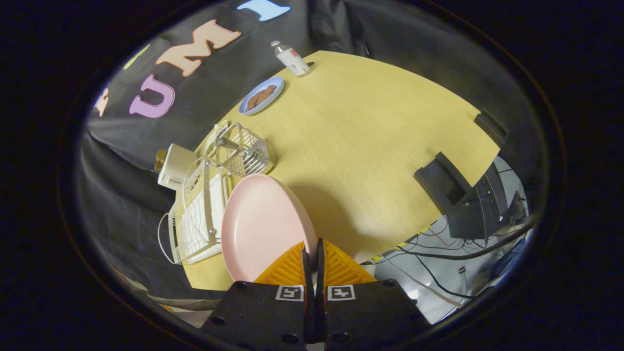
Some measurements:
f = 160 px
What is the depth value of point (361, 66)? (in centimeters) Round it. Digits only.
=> 33
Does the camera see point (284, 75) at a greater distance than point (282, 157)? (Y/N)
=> Y
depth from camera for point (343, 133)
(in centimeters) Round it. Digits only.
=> 29
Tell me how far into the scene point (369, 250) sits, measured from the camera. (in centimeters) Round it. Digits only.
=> 20
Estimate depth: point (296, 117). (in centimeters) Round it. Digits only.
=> 36
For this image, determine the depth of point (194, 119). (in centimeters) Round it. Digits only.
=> 65
